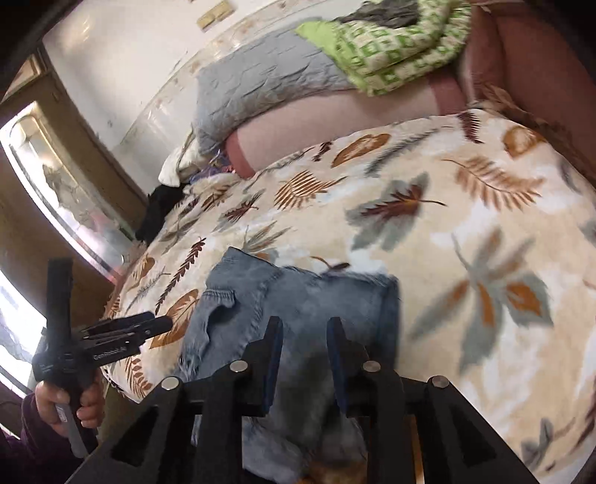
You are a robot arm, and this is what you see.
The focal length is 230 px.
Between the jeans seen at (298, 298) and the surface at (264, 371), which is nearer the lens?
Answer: the surface at (264, 371)
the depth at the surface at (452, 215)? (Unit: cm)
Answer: 24.2 cm
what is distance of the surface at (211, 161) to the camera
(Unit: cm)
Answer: 75.5 cm
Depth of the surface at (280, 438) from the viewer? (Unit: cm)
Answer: 14.0 cm
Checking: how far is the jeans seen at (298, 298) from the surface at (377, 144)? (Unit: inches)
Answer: 17.0 in
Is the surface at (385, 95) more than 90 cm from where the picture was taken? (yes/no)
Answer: no
